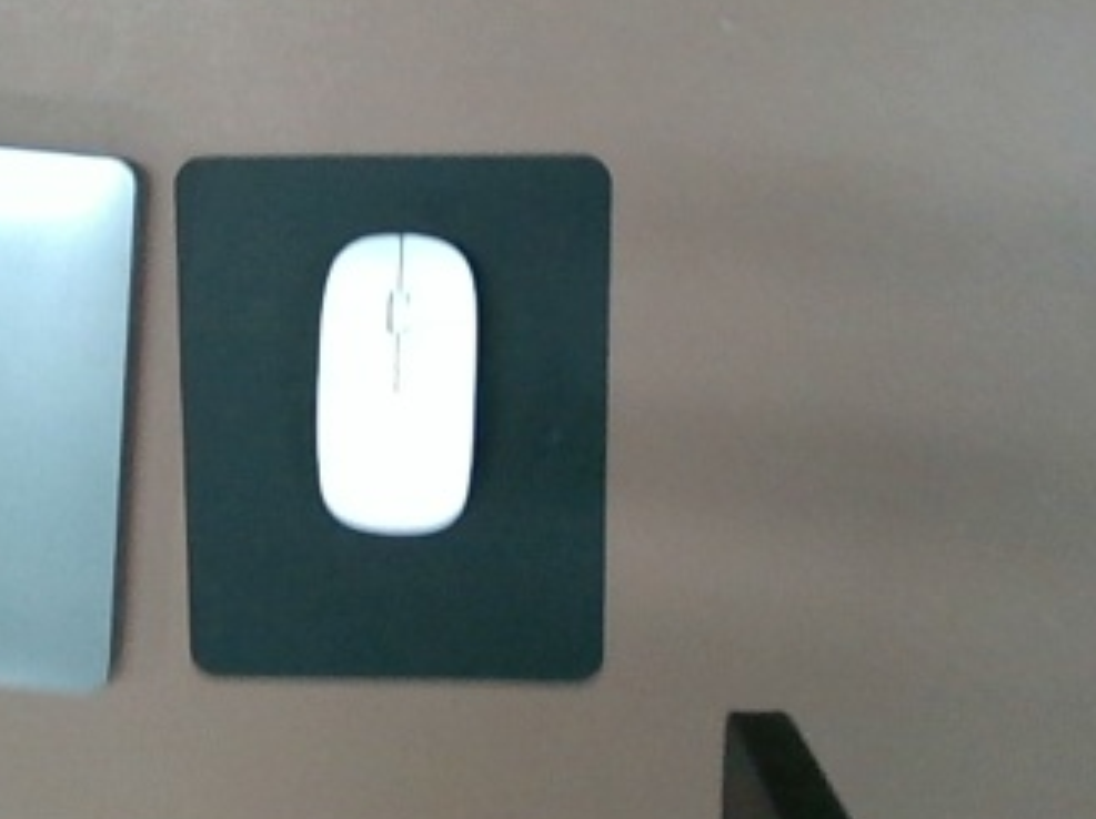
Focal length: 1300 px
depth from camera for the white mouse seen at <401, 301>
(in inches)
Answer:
approximately 18.7 inches
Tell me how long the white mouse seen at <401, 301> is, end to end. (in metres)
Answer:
approximately 0.114 metres
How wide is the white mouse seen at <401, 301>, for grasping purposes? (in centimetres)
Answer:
approximately 5.8 centimetres
